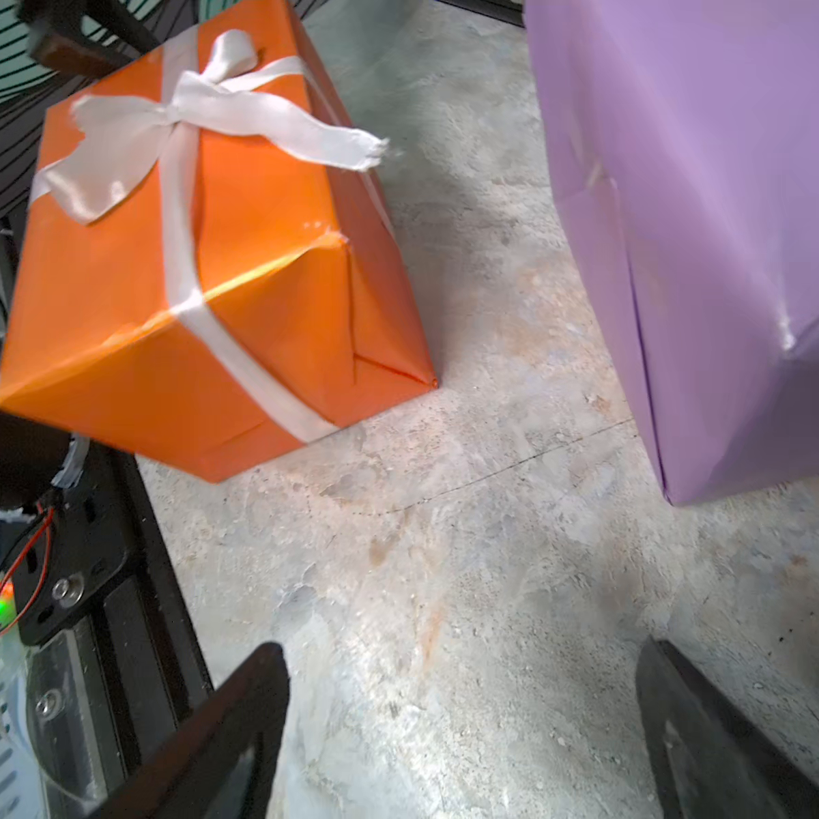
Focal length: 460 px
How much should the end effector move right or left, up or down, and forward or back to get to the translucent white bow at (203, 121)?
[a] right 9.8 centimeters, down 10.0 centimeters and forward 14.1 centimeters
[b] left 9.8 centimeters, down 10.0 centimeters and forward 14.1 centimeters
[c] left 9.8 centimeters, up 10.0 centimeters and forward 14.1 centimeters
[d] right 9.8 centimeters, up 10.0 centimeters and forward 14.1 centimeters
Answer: c
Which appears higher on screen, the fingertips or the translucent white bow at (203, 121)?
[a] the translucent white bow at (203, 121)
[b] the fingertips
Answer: a
